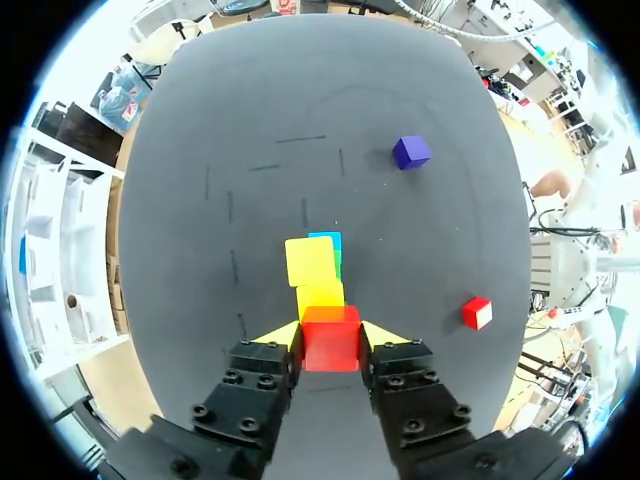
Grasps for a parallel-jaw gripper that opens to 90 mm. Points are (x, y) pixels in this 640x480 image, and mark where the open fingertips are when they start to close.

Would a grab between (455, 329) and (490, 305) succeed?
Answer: Yes

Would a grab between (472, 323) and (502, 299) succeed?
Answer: No

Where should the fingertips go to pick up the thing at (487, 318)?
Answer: [[467, 288], [479, 331]]

